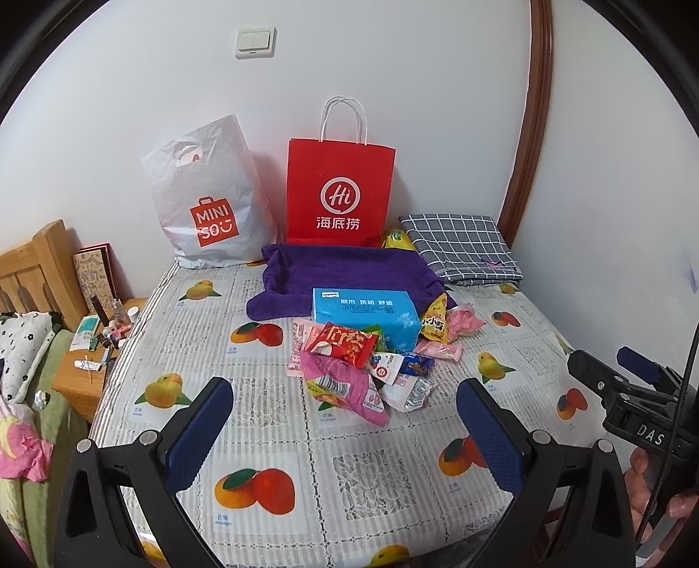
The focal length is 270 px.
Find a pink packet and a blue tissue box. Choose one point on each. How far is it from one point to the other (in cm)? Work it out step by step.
Pink packet: at (349, 391), depth ≈ 26.9 cm
Blue tissue box: at (364, 313), depth ≈ 37.5 cm
Gap across the image ≈ 8.0 cm
Depth gap = 37.5 − 26.9 = 10.6 cm
Total distance = √(gap across the image² + depth gap²) = √(8.0² + 10.6²) = 13.3 cm
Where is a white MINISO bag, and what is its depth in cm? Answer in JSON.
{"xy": [210, 200], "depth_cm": 45.0}
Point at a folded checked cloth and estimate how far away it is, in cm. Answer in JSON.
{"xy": [461, 246], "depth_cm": 67.2}
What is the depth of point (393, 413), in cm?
30.6
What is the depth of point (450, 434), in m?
0.287
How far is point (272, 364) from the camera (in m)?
0.356
